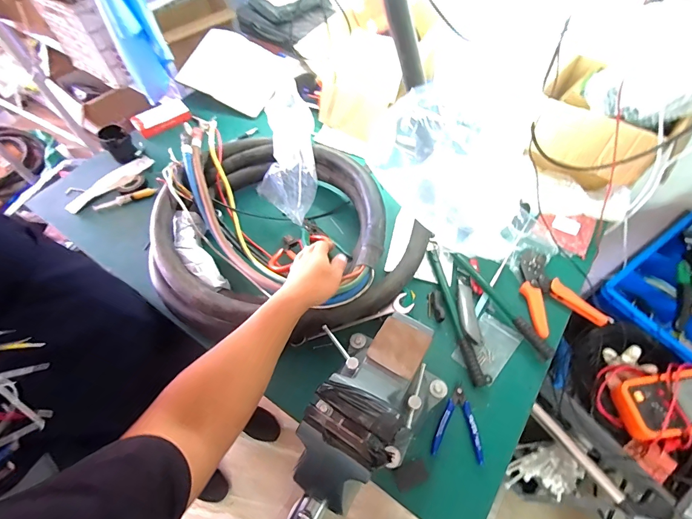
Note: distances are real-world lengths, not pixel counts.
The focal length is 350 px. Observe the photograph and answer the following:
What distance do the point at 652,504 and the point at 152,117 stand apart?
1.49 meters

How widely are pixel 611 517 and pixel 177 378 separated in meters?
1.43

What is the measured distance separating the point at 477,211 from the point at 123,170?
934 millimetres

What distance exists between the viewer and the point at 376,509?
4.073ft

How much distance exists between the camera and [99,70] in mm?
1429

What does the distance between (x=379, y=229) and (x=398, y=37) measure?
312 mm

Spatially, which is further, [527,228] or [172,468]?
[527,228]

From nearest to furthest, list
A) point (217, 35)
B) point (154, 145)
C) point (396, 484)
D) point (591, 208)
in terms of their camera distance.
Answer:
point (396, 484) < point (591, 208) < point (154, 145) < point (217, 35)

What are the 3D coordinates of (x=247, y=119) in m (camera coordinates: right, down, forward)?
(-0.292, -0.413, 1.063)

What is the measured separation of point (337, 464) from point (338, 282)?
0.756 feet

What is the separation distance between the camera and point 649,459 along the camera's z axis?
0.67 meters

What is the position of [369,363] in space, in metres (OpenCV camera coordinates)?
(0.035, 0.152, 0.512)

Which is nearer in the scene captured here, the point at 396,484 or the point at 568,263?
the point at 396,484

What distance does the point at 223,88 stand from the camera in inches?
43.89

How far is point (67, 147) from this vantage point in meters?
1.76

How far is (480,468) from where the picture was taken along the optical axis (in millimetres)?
540

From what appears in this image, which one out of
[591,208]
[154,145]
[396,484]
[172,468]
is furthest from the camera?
[154,145]

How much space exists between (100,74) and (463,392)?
1.78 m

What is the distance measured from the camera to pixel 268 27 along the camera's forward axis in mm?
1106

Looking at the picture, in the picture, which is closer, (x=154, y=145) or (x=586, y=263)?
(x=586, y=263)

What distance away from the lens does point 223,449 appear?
1.141ft

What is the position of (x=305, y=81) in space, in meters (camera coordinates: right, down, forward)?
(-0.126, -0.554, 1.122)

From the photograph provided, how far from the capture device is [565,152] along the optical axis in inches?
31.69
